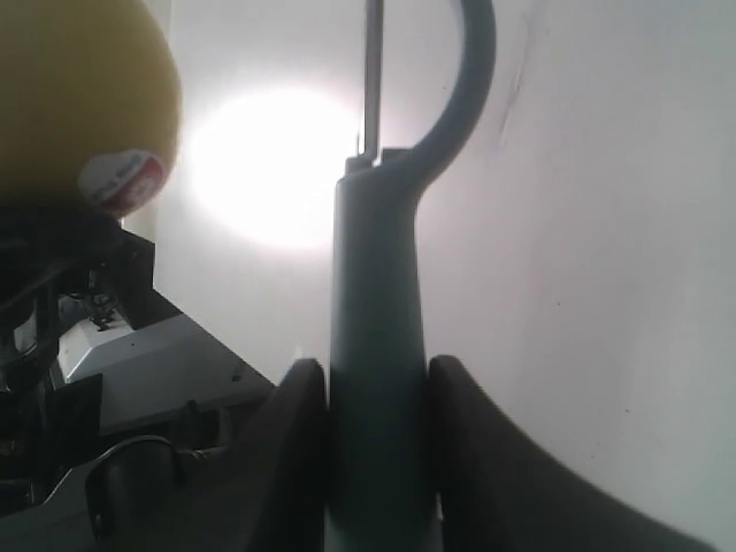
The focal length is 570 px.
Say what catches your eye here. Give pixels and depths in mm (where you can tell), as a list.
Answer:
- peeler (377, 335): 106 mm
- lemon (79, 97)

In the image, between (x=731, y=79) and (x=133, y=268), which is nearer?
(x=731, y=79)

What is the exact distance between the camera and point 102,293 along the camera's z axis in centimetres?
121.4

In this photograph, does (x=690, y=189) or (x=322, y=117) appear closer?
(x=690, y=189)

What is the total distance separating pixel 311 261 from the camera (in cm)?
50.8

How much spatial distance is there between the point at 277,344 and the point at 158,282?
46.6 centimetres

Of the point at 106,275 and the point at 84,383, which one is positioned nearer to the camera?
the point at 106,275

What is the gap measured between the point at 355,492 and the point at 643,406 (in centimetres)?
19.5

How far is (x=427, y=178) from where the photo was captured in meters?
0.127

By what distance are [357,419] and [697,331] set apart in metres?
0.187

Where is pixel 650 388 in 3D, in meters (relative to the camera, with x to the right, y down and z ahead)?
(0.122, 0.058, 0.245)

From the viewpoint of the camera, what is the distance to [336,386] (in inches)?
4.15

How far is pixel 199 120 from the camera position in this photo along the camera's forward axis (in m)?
0.795

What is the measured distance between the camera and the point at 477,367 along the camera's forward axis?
32.7 cm

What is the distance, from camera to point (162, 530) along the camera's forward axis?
6.3 centimetres

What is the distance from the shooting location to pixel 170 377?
1.422 m

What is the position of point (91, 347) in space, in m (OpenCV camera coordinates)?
(-0.632, 0.221, 1.313)

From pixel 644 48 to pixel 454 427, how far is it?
233mm
